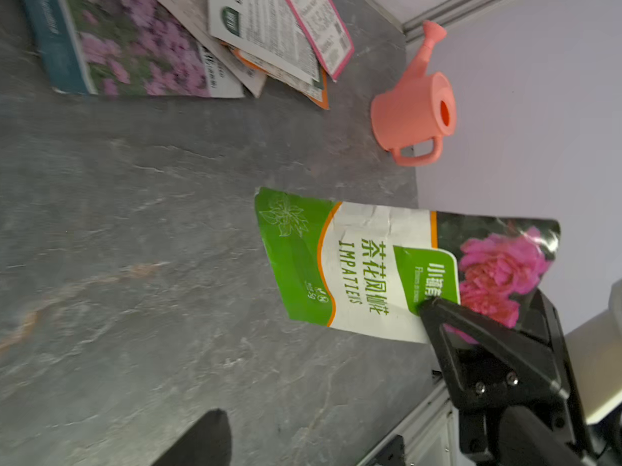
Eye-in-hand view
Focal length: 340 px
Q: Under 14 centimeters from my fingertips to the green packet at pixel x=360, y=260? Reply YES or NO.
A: YES
